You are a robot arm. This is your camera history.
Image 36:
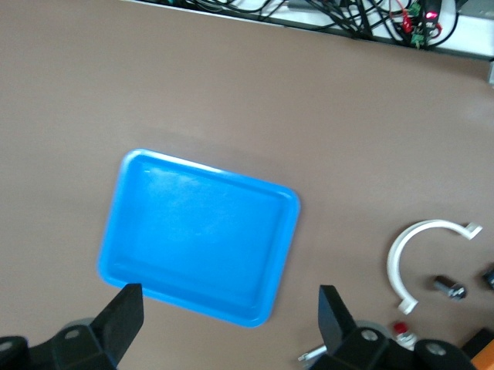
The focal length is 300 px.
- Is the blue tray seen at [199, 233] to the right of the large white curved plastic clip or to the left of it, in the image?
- left
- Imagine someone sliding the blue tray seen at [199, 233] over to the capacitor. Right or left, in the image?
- right
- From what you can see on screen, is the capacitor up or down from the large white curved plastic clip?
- down
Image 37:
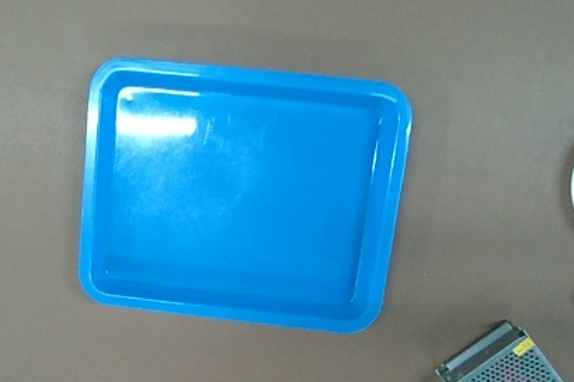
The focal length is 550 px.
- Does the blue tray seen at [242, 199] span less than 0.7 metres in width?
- yes
